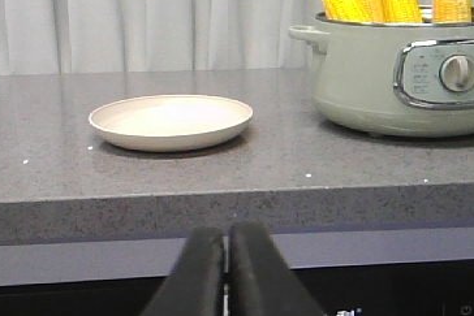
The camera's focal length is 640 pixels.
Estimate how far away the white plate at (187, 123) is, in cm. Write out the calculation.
Actual span ≈ 18.4 cm
Opposite edges: (91, 123), (248, 123)
Span in the image = 248 − 91 = 157 px
Depth = focal length × actual span / span in the image = 640 × 18.4 / 157 = 75.0 cm
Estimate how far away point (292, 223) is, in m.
0.60
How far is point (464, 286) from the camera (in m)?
0.64
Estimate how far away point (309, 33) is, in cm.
74.4
